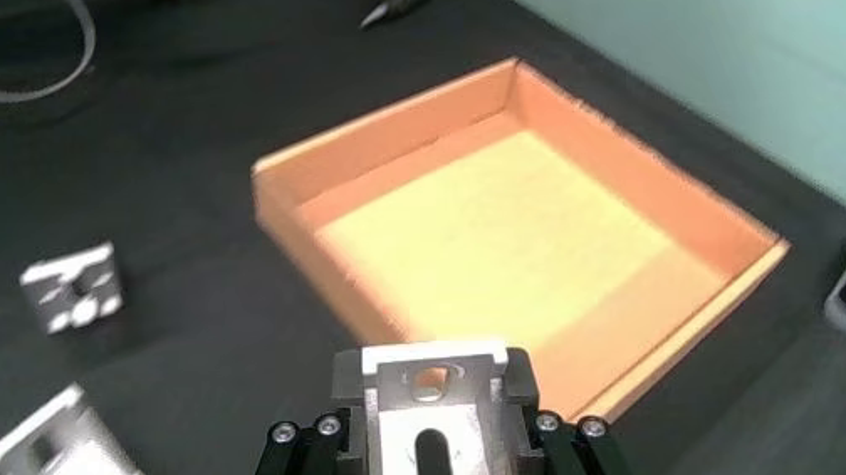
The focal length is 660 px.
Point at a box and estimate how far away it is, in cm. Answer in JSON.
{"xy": [477, 210], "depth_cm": 39.4}
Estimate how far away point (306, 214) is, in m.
0.376
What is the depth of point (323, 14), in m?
0.548
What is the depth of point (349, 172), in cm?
39.6
